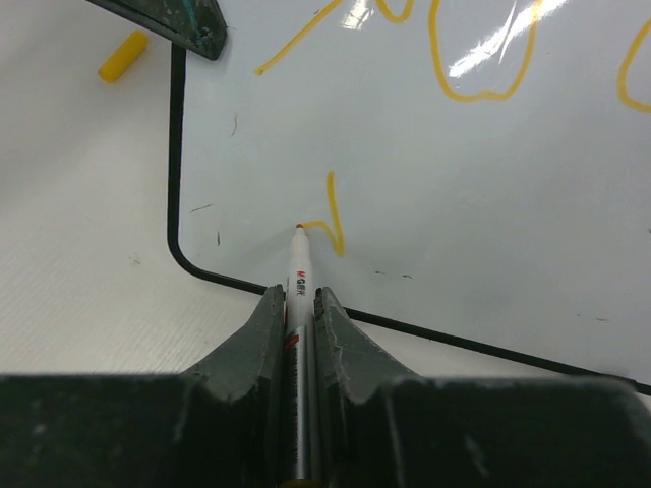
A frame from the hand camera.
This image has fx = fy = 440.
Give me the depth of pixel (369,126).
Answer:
185 mm
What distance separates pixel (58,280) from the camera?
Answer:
237 mm
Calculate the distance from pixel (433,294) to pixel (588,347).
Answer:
82 mm
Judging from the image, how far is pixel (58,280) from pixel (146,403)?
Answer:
246 mm
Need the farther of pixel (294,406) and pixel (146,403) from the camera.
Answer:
pixel (294,406)
